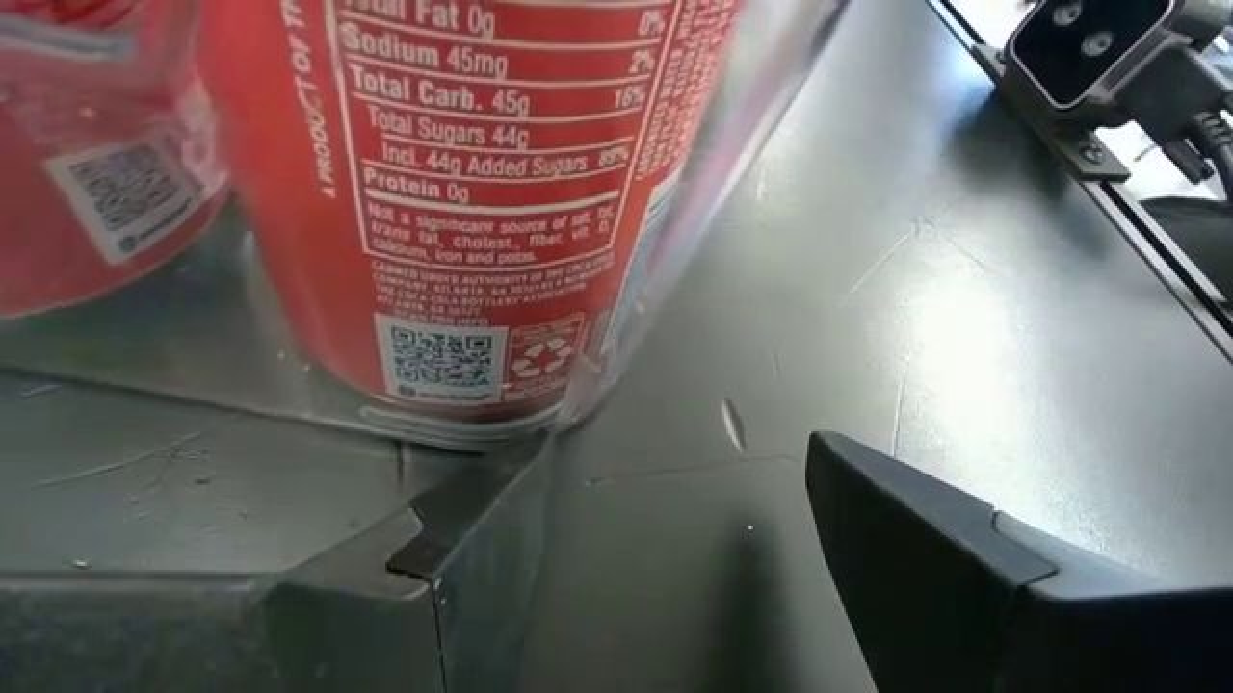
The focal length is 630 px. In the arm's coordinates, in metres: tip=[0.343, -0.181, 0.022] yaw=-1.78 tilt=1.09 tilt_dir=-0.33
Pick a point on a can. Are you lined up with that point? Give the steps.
Can: at (459, 131)
Spot straight below the gripper: (657, 502)
Gap right in the image ~ -0.040 m
Gap up in the image ~ 0.001 m
Image right, in the arm's axes = (cos(yaw), sin(yaw)) = (cos(-1.78), sin(-1.78)) = (-0.208, -0.978)
Image up, in the arm's axes = (-sin(yaw), cos(yaw)) = (0.978, -0.208)
Move = gap right * image right + gap up * image up = -0.040 * (-0.208, -0.978) + 0.001 * (0.978, -0.208) = (0.009, 0.039) m
Goal = tip + move = (0.343, -0.181) + (0.009, 0.039) = (0.352, -0.142) m
Distance to move = sqrt(0.009**2 + 0.039**2) = 0.040 m
Lined up (within 0.02 m)? 0.040 >= 0.02, so no
